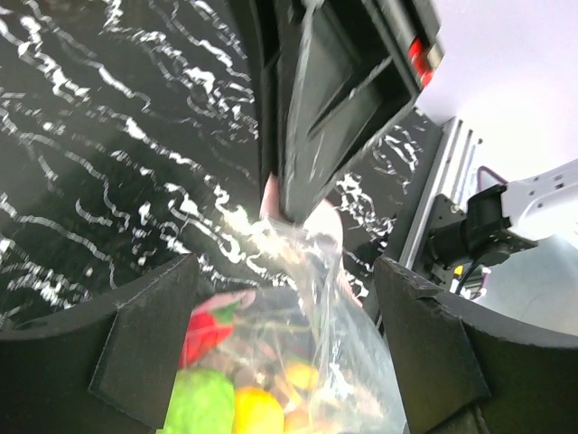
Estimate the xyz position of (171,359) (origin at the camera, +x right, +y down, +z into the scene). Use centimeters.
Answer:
(-4.0, 4.6, 11.6)

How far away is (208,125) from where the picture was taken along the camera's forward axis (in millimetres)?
452

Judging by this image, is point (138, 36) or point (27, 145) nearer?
point (27, 145)

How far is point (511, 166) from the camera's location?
2.431 ft

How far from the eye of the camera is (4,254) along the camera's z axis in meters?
0.315

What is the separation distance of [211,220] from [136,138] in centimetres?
12.7

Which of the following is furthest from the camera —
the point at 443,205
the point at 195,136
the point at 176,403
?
the point at 443,205

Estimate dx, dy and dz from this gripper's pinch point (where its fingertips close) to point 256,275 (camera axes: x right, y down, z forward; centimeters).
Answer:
(-3.7, 4.5, 26.6)

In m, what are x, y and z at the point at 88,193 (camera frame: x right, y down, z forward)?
(-0.210, -0.027, 0.362)

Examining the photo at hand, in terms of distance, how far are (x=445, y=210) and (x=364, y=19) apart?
1.663 ft

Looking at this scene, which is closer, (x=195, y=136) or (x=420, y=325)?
(x=420, y=325)

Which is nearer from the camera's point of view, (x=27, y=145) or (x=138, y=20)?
(x=27, y=145)

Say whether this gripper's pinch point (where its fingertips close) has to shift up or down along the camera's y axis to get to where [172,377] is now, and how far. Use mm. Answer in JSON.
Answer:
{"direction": "down", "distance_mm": 35}

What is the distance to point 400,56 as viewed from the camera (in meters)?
0.146

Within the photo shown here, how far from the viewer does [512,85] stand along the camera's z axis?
0.627 meters

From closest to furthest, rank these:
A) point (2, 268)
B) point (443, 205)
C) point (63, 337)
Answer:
point (63, 337) → point (2, 268) → point (443, 205)

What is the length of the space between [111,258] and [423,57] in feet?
1.082

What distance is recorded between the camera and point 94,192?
0.366 meters

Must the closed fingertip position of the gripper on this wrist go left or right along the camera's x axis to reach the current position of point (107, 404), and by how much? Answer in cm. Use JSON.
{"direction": "left", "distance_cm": 3.7}

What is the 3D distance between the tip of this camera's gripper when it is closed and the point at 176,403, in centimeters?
17.8

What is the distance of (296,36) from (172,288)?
100 millimetres

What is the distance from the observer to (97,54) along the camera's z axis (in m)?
0.417

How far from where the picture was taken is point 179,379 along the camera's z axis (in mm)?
265

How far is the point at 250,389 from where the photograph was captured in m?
0.311

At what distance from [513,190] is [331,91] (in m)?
0.375

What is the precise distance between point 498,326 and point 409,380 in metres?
0.042

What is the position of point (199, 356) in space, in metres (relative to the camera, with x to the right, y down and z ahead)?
(-0.072, 0.107, 0.276)
